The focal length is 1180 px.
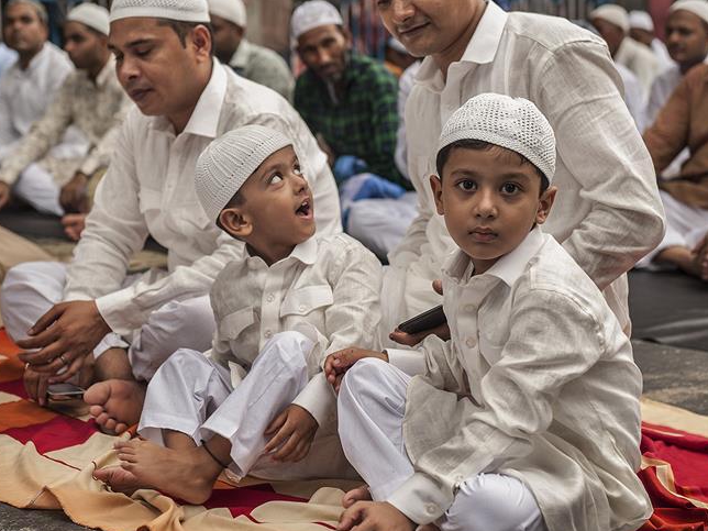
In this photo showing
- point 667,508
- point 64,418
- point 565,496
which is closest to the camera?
point 565,496

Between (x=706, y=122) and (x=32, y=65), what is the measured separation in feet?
13.9

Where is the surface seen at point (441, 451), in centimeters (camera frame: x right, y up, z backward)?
(16, -34, -218)

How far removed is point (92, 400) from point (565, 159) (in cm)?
138

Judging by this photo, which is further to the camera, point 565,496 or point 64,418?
point 64,418

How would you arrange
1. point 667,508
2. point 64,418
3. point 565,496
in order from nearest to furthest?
point 565,496 < point 667,508 < point 64,418

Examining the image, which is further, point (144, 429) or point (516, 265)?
point (144, 429)

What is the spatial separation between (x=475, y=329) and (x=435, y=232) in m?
0.80

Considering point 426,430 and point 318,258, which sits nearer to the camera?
point 426,430

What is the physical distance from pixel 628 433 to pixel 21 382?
2148 mm

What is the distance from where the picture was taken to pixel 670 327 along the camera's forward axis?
4444 mm

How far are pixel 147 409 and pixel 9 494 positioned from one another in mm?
378

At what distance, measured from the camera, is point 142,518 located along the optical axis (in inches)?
101

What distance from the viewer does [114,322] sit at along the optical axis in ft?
11.0

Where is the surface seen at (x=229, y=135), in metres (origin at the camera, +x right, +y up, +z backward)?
(-0.31, 0.32, -2.88)

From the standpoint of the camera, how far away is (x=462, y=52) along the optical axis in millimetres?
2934

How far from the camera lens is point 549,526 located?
2.18 metres

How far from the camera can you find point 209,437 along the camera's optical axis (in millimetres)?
2678

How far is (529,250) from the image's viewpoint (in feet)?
7.38

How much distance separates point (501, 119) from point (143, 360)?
1.55 meters

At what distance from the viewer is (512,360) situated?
84.8 inches

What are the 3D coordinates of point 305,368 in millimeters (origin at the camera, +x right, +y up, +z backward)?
(-111, -233, -2666)

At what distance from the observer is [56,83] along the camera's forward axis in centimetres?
750
